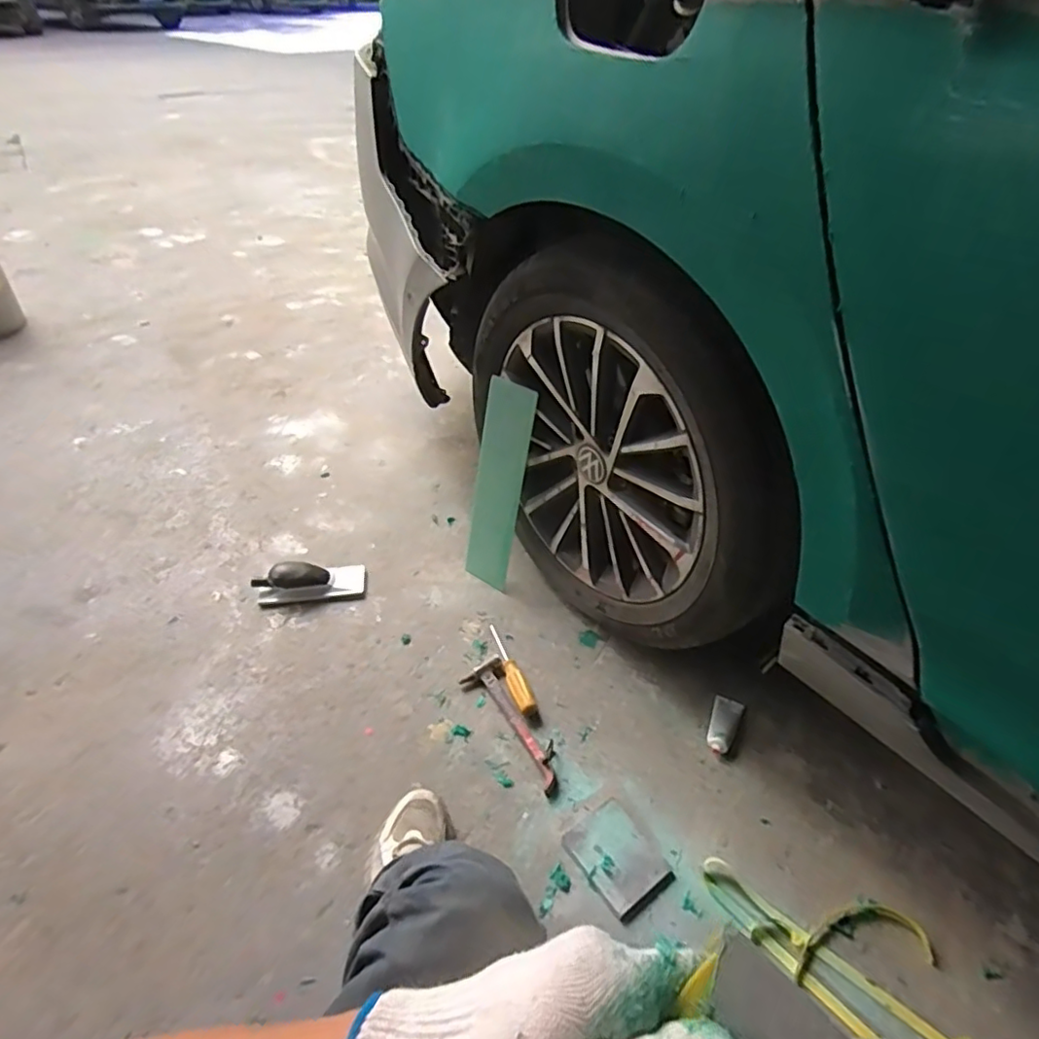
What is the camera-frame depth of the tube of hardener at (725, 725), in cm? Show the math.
Edge pixels: (731, 699), (713, 752)
Actual size parallel to the image plane: about 8.9 cm
Apparent size = sqrt((731 - 713)^2 + (752 - 699)^2) = 56 px
Focal length: about 610 px
Distance from the camera = focal length * actual size / apparent size = 610 * 8.9 / 56 = 96.9 cm
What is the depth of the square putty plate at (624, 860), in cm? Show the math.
Edge pixels: (582, 816), (651, 899)
Actual size parallel to the image plane: about 14.5 cm
Apparent size = sqrt((651 - 582)^2 + (899 - 816)^2) = 108 px
Distance from the camera = focal length * actual size / apparent size = 610 * 14.5 / 108 = 81.9 cm
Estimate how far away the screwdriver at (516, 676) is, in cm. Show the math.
Edge pixels: (489, 627), (538, 725)
Actual size parallel to the image plane: about 18.5 cm
Apparent size = sqrt((538 - 489)^2 + (725 - 627)^2) = 110 px
Distance from the camera = focal length * actual size / apparent size = 610 * 18.5 / 110 = 102.6 cm
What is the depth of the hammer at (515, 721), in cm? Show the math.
Edge pixels: (467, 675), (558, 790)
Actual size parallel to the image plane: about 23.1 cm
Apparent size = sqrt((558 - 467)^2 + (790 - 675)^2) = 147 px
Distance from the camera = focal length * actual size / apparent size = 610 * 23.1 / 147 = 95.9 cm
